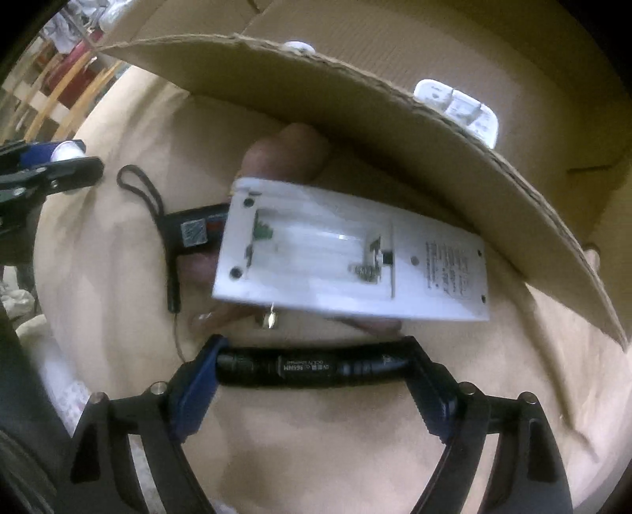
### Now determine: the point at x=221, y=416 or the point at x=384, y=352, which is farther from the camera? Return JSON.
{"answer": "point at x=221, y=416"}

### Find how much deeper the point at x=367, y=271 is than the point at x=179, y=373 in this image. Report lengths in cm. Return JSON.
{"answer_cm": 2.9}

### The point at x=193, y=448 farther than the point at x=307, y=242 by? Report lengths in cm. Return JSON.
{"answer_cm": 2.6}

